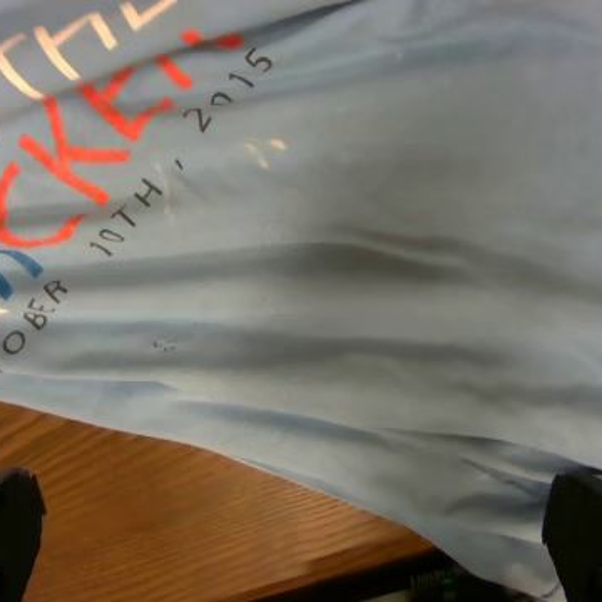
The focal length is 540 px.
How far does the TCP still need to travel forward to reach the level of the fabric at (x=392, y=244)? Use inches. 8.2 in.
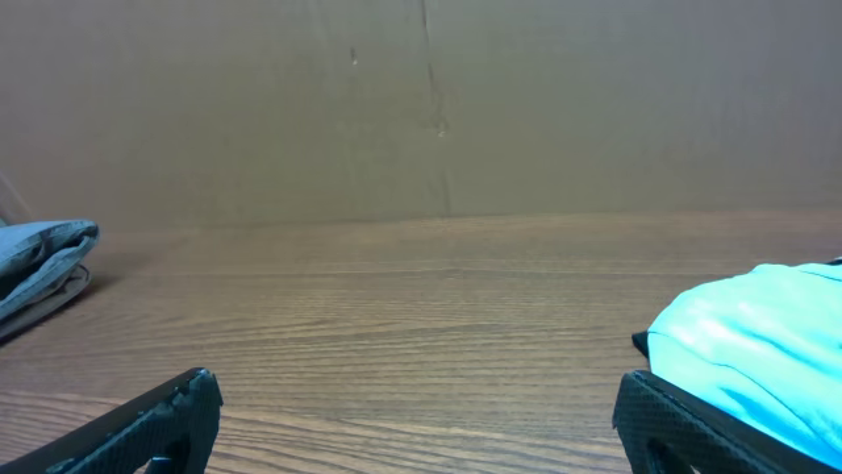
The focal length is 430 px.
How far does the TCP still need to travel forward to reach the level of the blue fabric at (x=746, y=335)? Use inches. 7.1 in.
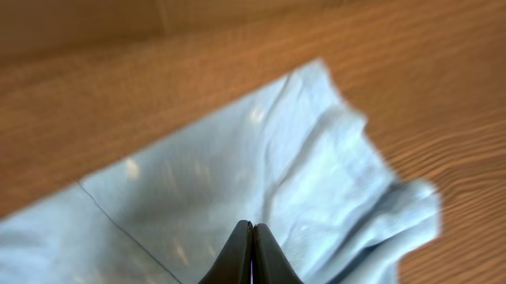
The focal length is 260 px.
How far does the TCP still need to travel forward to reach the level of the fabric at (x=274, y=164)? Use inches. 2.9 in.
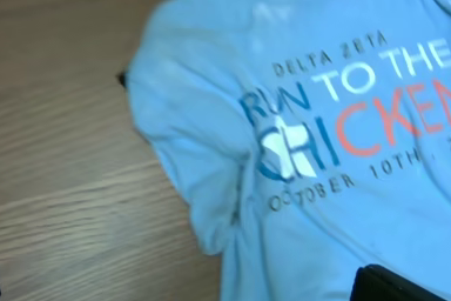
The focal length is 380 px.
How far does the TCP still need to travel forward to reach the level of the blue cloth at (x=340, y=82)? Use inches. 13.5 in.
